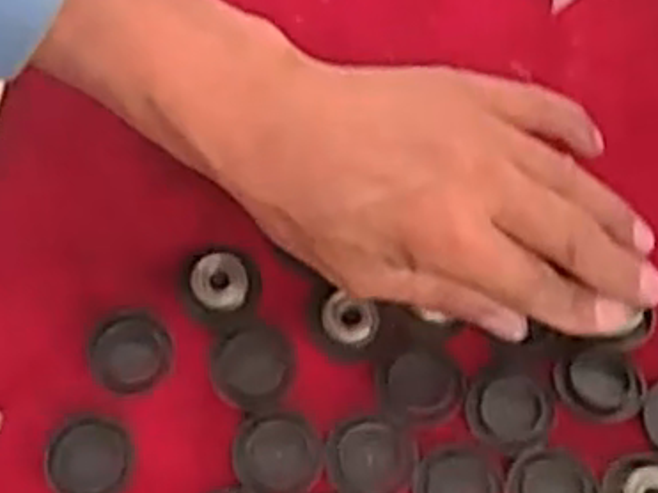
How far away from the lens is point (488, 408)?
422 mm

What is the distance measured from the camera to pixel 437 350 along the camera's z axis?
1.398ft

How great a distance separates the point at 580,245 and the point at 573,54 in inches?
4.49

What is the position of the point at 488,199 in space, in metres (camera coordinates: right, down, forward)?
(0.052, -0.015, 0.371)

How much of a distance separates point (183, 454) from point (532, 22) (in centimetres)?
23.5

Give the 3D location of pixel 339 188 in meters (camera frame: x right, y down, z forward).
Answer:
(0.004, -0.020, 0.382)

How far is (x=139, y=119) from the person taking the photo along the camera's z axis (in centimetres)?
39.4

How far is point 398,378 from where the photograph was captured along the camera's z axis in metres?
0.426

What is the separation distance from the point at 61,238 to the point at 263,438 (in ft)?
0.376

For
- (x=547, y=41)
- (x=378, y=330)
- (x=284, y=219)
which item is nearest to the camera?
(x=284, y=219)

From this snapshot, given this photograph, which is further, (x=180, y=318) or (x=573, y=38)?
(x=573, y=38)

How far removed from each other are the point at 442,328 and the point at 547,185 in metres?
0.070

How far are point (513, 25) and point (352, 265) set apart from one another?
15.6 centimetres

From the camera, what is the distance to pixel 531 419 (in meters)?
0.422

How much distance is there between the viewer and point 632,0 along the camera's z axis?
487 mm

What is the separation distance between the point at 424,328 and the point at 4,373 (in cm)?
16.1

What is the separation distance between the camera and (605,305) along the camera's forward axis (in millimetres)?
417

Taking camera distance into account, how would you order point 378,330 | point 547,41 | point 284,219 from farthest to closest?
point 547,41 > point 378,330 > point 284,219

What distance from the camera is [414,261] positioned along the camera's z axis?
0.384 metres

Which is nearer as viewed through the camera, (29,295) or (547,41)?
(29,295)

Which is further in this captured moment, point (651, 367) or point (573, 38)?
point (573, 38)

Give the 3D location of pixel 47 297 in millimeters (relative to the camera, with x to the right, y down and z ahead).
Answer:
(-110, 20, 435)

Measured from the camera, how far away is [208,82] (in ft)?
1.256
